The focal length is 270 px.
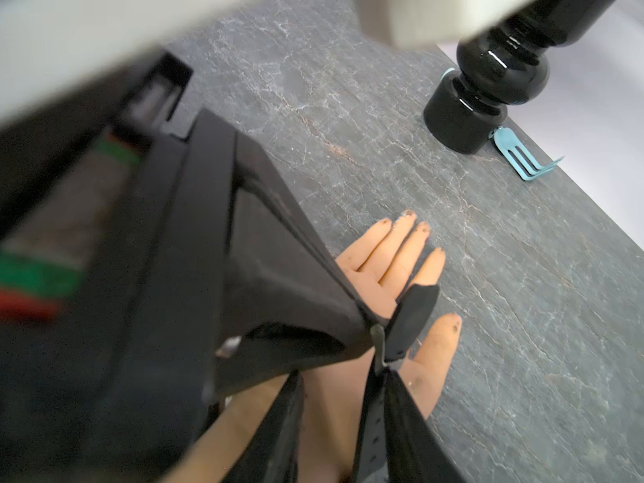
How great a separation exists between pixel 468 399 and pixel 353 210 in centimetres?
15.5

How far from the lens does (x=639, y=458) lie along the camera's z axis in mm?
192

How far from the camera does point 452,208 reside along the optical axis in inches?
10.69

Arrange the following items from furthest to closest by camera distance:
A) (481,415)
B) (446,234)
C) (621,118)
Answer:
(621,118), (446,234), (481,415)

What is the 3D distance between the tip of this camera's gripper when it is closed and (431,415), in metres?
0.11

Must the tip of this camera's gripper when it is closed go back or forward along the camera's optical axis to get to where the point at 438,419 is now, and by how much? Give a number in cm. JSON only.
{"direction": "forward", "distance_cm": 7.3}

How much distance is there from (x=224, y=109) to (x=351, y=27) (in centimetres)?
29.2

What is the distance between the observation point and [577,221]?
331mm

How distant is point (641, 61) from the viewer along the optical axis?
31.3cm

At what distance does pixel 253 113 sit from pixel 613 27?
0.48 m

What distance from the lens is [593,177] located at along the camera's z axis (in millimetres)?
371

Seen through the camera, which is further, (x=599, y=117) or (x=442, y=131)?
(x=599, y=117)

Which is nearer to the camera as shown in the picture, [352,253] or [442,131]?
[352,253]

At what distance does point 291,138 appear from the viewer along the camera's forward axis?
0.25 m

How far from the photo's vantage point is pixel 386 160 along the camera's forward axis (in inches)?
10.98

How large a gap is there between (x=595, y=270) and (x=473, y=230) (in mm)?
170

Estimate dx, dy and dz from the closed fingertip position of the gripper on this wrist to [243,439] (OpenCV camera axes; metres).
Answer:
(-0.036, 0.020, 0.008)

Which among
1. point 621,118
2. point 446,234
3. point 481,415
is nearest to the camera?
point 481,415

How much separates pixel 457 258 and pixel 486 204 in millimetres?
97

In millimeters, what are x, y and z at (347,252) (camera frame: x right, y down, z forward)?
(19, 7, 198)

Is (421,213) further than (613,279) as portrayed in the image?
No

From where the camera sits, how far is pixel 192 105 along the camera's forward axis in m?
0.24

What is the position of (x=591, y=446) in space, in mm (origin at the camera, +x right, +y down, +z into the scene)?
(196, 140, 186)

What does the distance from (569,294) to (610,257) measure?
0.12 m

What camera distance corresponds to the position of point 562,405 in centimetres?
19.6

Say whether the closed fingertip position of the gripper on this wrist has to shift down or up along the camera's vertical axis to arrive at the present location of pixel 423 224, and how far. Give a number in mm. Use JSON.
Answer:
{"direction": "up", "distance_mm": 63}

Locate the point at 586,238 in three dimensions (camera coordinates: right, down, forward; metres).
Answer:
(0.334, -0.003, 0.316)
